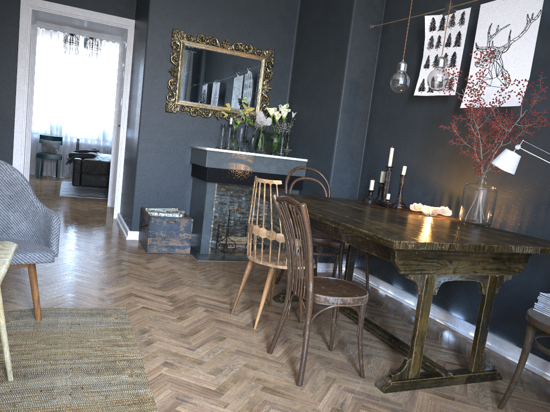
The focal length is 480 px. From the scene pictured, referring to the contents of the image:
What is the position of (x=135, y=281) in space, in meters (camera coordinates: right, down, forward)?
(-0.97, 0.47, 3.31)

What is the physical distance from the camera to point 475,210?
8.69ft

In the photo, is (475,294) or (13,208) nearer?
(13,208)

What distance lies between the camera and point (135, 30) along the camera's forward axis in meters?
5.24

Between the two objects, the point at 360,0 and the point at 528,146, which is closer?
the point at 528,146

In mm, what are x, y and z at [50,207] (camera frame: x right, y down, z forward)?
(-2756, -70, 5839)

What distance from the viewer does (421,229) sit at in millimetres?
2239

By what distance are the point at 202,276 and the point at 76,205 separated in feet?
11.0

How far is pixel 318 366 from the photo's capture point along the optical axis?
2.31 m

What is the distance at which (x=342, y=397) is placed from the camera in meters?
2.04

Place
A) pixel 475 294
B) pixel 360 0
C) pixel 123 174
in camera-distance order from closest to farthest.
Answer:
pixel 475 294 < pixel 360 0 < pixel 123 174

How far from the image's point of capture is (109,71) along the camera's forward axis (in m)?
9.54

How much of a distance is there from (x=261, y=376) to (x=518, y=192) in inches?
71.3

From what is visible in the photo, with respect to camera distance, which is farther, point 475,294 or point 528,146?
point 475,294

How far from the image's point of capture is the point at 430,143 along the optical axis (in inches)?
136

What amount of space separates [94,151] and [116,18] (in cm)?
288

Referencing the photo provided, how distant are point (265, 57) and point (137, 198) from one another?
1.91 metres

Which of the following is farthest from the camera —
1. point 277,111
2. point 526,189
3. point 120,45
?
point 120,45

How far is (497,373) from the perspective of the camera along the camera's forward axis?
7.86ft

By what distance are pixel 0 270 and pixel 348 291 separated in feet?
4.71

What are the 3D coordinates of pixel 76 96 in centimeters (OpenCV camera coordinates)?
(-391, -230, 935)

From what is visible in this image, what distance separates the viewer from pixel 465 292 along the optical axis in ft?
10.1

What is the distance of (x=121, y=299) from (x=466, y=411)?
6.54 ft
